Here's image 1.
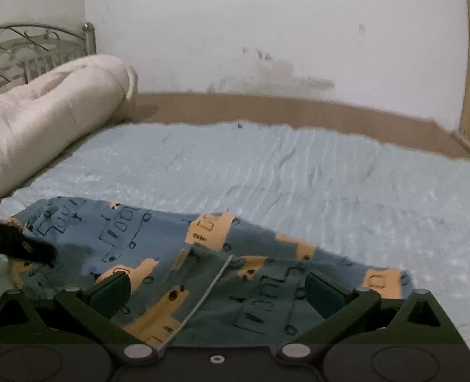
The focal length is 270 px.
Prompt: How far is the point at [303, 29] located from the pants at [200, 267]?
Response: 1330 millimeters.

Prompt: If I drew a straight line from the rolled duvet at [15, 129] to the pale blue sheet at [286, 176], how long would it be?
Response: 550 millimeters.

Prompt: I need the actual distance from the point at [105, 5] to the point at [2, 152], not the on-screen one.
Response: 1585 millimeters.

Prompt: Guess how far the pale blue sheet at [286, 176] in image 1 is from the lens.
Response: 424 millimeters.

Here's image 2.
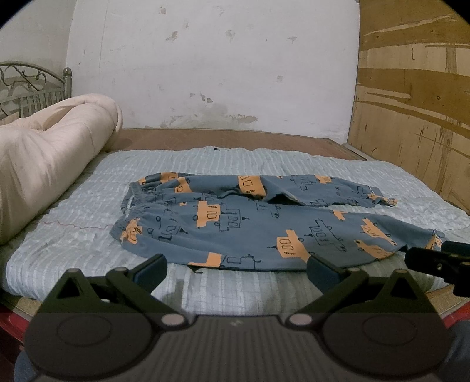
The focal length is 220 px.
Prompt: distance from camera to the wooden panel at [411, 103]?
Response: 792 millimeters.

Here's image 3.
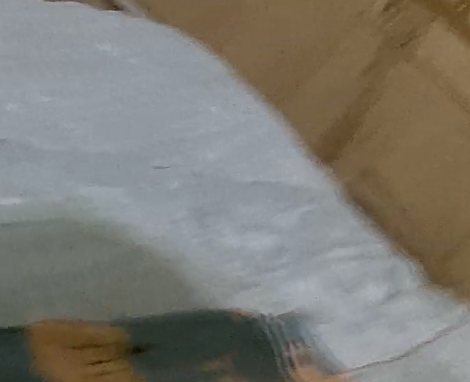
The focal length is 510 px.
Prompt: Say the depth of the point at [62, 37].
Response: 469 millimeters.

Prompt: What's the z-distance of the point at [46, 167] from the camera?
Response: 304 millimeters.

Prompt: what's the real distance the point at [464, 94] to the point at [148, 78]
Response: 459 millimeters.

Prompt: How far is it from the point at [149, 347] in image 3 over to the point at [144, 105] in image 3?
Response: 286 millimeters.

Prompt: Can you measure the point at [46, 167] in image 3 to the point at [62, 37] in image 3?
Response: 222 millimeters.

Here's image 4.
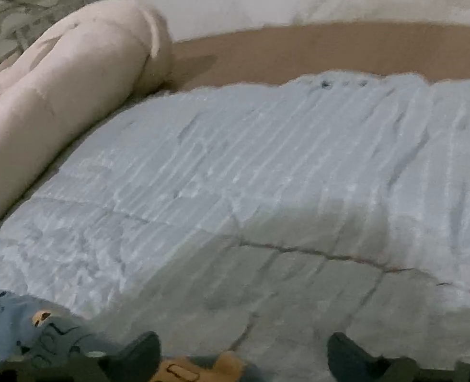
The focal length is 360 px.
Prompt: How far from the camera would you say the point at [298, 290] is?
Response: 204 millimeters.

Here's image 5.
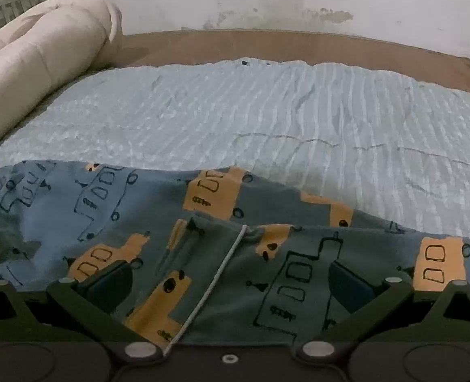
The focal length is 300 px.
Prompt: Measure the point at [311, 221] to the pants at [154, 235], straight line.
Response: 117 millimeters.

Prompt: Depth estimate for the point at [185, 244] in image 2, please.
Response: 271 millimeters.

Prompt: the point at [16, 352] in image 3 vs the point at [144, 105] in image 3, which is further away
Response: The point at [144, 105] in image 3.

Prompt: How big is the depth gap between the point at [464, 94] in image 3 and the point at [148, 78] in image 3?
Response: 176 millimeters.

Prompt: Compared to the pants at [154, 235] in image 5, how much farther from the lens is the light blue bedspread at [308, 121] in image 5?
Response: 146 millimeters.

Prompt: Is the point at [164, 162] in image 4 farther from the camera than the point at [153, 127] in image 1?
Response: Nope.

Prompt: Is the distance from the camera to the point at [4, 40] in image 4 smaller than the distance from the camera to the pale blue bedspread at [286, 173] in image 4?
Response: Nope.

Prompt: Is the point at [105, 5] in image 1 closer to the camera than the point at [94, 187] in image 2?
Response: Nope.

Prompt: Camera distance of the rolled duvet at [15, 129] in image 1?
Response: 418 millimeters.

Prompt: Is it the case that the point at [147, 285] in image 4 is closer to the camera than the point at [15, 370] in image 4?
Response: Nope.

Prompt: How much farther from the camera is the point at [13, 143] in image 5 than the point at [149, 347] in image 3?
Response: 200 millimeters.

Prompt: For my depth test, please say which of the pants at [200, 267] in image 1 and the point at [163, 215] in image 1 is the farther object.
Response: The point at [163, 215] in image 1.

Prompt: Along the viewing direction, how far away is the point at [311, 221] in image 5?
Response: 217 millimeters.

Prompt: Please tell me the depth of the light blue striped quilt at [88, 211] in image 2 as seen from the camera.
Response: 359 millimeters.

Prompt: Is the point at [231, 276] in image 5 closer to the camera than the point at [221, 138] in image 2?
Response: Yep.

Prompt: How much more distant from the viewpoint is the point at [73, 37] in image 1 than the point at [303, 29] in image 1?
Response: 215 millimeters.

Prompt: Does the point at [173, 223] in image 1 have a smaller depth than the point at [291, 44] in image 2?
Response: Yep.

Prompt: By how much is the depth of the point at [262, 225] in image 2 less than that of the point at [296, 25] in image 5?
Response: 847 millimeters.

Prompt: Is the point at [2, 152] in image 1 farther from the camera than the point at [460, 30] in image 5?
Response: Nope.

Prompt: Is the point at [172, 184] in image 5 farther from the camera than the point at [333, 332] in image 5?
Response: Yep.

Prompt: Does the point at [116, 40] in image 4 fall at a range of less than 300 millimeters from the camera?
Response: Nope.

